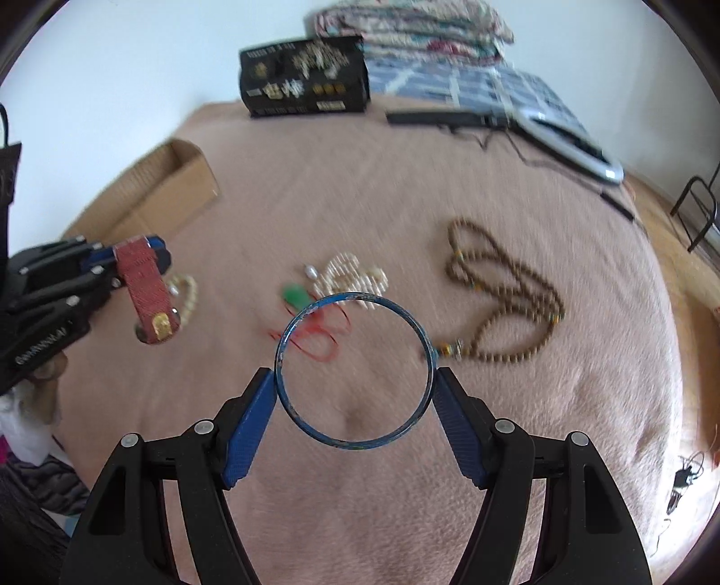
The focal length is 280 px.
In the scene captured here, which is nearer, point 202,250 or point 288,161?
point 202,250

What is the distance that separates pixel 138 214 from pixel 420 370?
31.8 cm

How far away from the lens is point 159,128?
441 mm

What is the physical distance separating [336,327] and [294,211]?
14.1 centimetres

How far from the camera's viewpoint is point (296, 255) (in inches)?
9.53

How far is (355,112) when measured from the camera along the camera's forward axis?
40.0cm

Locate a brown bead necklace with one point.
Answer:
(504,292)

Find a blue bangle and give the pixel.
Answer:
(288,335)

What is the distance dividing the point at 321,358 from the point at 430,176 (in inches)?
9.39

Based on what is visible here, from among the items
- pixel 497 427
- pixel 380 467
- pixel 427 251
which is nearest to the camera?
pixel 497 427

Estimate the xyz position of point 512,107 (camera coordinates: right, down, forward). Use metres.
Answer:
(0.388, -0.471, 0.474)

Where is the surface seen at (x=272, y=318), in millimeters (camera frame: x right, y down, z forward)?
(-65, 15, 212)

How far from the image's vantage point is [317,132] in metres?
0.374

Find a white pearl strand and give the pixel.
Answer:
[356, 279]

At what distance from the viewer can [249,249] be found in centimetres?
25.1

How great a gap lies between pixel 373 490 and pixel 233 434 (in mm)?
120

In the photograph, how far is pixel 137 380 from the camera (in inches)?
7.53

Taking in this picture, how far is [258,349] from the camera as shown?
20.0 cm

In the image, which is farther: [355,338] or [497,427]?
[355,338]

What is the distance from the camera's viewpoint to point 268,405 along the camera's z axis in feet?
0.333
